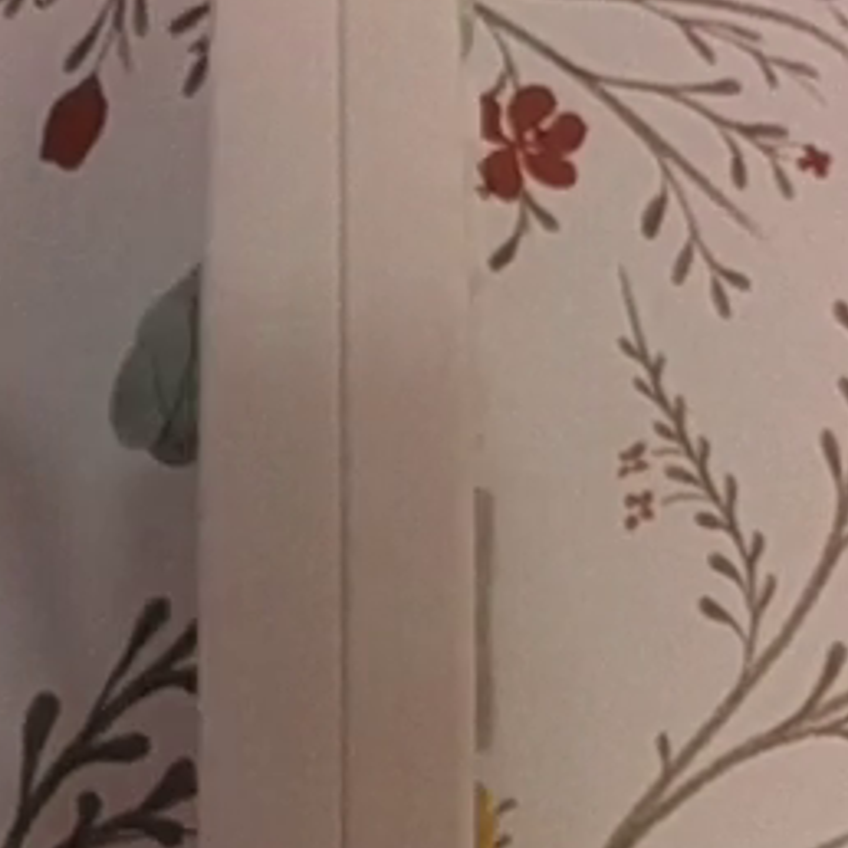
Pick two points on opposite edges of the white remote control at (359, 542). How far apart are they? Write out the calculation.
Physical size ≈ 1.8 cm
Edges: (202, 542), (471, 542)
Size in the image = 471 - 202 = 269 px
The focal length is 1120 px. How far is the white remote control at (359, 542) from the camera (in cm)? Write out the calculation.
Distance from the camera = focal length × physical size / size in the image = 1120 × 1.8 / 269 = 7.5 cm
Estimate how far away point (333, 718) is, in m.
0.074
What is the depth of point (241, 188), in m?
0.077
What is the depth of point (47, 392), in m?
0.114
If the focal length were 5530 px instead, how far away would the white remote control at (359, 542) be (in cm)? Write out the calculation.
Distance from the camera = focal length × physical size / size in the image = 5530 × 1.8 / 269 = 37.0 cm
